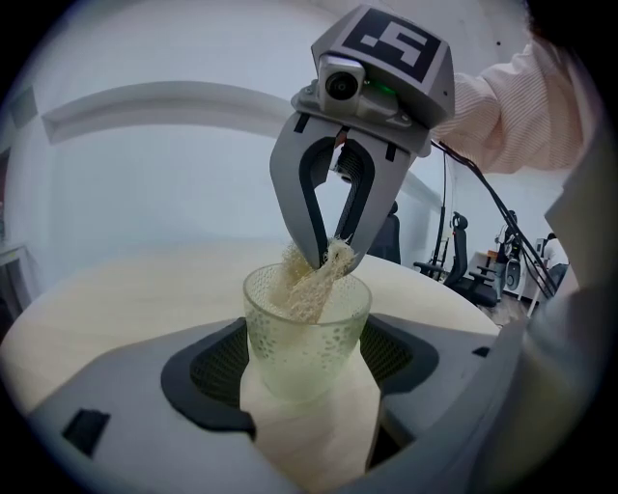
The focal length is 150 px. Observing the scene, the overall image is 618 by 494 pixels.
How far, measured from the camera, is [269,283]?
4.44 inches

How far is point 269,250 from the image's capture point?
1.754ft

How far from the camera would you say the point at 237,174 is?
60.7cm

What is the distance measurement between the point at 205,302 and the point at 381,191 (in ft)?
0.860

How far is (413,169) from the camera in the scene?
1.185 m

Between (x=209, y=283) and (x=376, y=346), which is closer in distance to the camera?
(x=376, y=346)

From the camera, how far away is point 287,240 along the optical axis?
795 mm

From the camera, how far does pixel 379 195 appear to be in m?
0.081

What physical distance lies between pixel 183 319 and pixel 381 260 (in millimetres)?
616

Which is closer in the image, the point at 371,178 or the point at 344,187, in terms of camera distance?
the point at 371,178

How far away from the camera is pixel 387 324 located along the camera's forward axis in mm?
64

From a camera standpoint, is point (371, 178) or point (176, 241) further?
point (176, 241)

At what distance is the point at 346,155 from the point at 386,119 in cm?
3.7

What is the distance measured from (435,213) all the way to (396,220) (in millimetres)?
1647

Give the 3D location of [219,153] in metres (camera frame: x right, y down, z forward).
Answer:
(-0.408, -0.426, 0.548)

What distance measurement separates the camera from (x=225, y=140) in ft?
1.785

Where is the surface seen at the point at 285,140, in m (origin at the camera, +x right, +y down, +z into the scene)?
(-0.015, -0.069, 0.083)

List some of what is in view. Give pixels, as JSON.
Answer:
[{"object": "translucent green dimpled glass cup", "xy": [307, 333]}]
